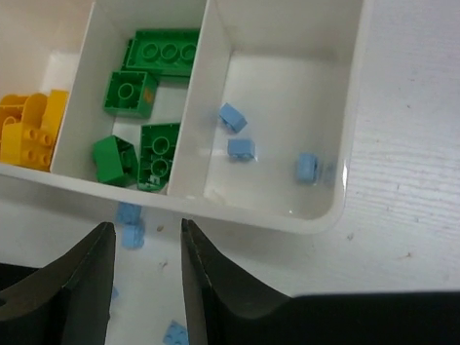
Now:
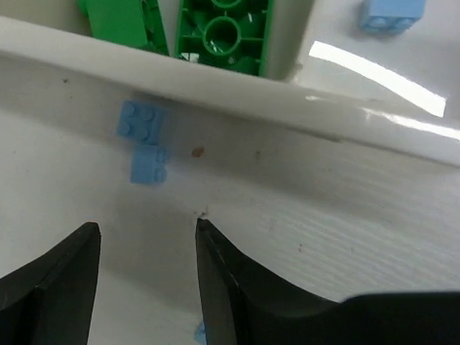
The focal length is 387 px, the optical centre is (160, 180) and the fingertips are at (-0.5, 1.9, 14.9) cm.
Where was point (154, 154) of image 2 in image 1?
[134, 230]
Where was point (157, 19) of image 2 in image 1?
[133, 159]
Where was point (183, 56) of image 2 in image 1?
[144, 178]
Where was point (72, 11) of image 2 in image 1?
[89, 161]
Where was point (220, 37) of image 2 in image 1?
[161, 166]
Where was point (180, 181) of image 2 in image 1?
[151, 245]
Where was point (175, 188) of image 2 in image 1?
[149, 250]
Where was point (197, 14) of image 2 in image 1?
[149, 157]
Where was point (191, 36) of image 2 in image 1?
[146, 168]
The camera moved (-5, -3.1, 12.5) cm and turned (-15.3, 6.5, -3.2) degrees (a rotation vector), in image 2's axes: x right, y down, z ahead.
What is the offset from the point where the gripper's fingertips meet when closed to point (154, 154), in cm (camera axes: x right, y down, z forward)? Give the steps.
In image 1: (134, 230)
Lens distortion: small
With the camera's turn undone = (134, 230) rotated by (15.3, -6.5, 3.2) degrees = (89, 123)
Disparity in x = 89 - 154 = -65 px
Pixels from centre = 89 - 160 = -71 px
Depth = (focal length * move right - pixels from centre * move ahead) / disparity = (387 * (-5) - (-71) * 12.5) / (-65) = (-1935 - (-887.5)) / (-65) = -1047.5 / (-65) = 16.1 cm
Right of the camera = (x - centre x) * depth / focal length = (154 - 160) * 16.1 / 387 = -0.2 cm
Down from the camera = (y - centre y) * depth / focal length = (154 - 180) * 16.1 / 387 = -1.1 cm
From the fingertips = (right, down, depth) - fingertips = (-0.2, -1.1, 16.1) - (-0.5, 1.9, 14.9) = (0.3, -3.0, 1.2) cm
Would closing now pinch that exact spot? no
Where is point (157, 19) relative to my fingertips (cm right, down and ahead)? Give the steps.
In image 1: (133, 159)
Lens distortion: small
With the camera's turn undone = (133, 159) rotated by (15.3, -6.5, 3.2) degrees = (90, 47)
Disparity in x = 90 - 157 = -67 px
Pixels from centre = 90 - 160 = -70 px
Depth = (focal length * move right - pixels from centre * move ahead) / disparity = (387 * (-5) - (-70) * 12.5) / (-67) = (-1935 - (-875)) / (-67) = -1060 / (-67) = 15.8 cm
Right of the camera = (x - centre x) * depth / focal length = (157 - 160) * 15.8 / 387 = -0.1 cm
Down from the camera = (y - centre y) * depth / focal length = (19 - 180) * 15.8 / 387 = -6.6 cm
From the fingertips = (right, down, depth) - fingertips = (-0.1, -6.6, 15.8) - (-0.5, 1.9, 14.9) = (0.4, -8.5, 0.9) cm
Would closing now pinch that exact spot? no
